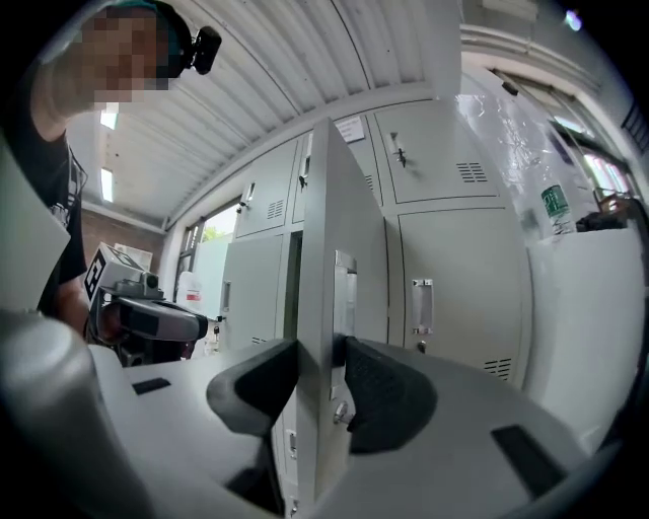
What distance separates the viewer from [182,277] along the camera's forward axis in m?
1.20

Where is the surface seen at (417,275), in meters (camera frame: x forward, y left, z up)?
(0.272, -0.183, -0.027)

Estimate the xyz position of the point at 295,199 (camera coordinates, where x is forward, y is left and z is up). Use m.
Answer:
(0.463, 0.090, 0.199)

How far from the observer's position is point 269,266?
0.44 m

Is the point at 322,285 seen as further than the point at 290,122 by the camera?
No

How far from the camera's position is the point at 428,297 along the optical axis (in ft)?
0.83

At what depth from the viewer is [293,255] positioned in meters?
0.43

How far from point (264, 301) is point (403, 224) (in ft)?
1.36

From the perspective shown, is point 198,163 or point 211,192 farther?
point 211,192

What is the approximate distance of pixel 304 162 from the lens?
48.9cm

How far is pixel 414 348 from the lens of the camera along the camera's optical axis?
0.796ft

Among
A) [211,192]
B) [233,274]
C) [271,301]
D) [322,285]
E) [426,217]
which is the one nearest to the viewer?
[322,285]

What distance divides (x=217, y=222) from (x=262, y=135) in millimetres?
1647

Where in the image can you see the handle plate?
(345, 294)

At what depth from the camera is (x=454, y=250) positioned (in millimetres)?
248

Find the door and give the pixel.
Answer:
[335, 253]

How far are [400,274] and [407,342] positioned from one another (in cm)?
13.3

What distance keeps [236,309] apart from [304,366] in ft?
1.52

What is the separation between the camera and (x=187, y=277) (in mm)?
1210
